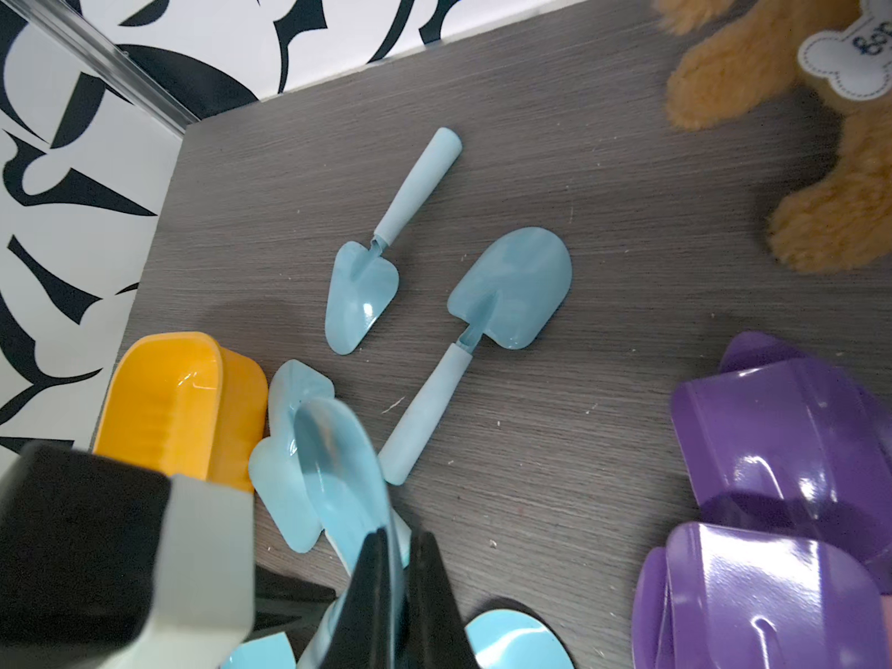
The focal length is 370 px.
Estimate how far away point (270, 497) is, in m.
0.310
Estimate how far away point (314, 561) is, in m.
0.295
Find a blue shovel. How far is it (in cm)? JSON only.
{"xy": [365, 275], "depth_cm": 30.6}
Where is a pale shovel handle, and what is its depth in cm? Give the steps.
Position in the image: (435, 161)
Edge pixels: (383, 240), (454, 132)
Apparent size = sqrt((454 - 383)^2 + (240 - 132)^2) = 129 px
Physical size: about 10.3 cm
Depth = focal length * physical size / apparent size = 370 * 10.3 / 129 = 29.5 cm
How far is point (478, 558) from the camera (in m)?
0.242
